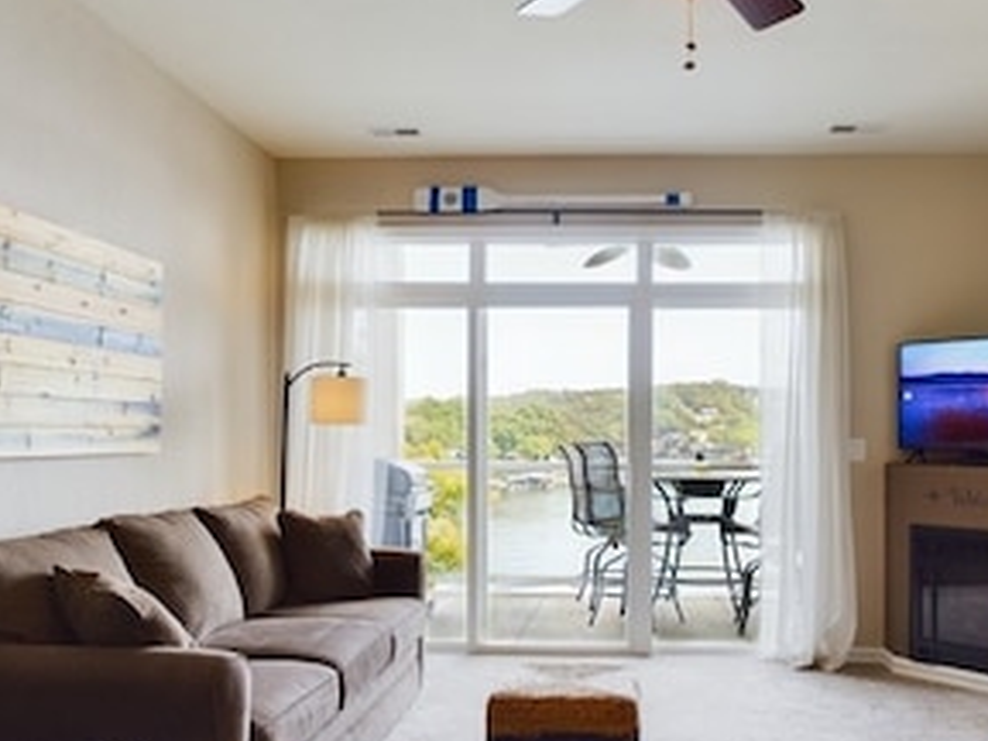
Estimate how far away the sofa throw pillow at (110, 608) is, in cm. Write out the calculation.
Endpoints: (48, 578), (189, 643)
Physical size: about 40.7 cm
Size in the image = sqrt((189 - 48)^2 + (643 - 578)^2) = 155 px
Focal length: about 890 px
Depth = focal length * physical size / size in the image = 890 * 40.7 / 155 = 233.7 cm
